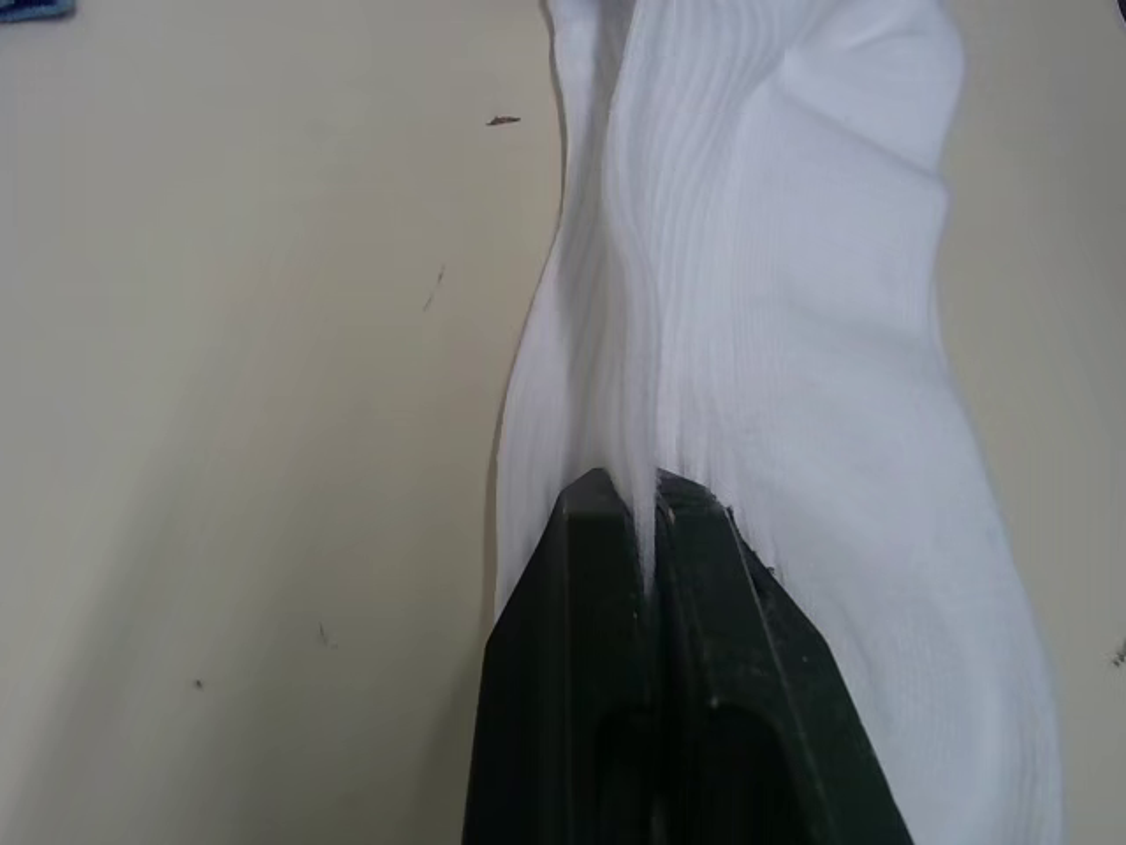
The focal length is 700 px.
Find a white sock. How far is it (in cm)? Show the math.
Position in the image: (732, 330)
Opposite edges: (504, 422), (965, 422)
Size in pixels = 965 - 504 = 461 px
Physical size ≈ 7.8 cm
Distance = focal length × physical size / size in pixels = 700 × 7.8 / 461 = 11.8 cm
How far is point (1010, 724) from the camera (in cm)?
9.1
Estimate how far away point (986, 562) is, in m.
0.104
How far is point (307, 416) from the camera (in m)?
0.114
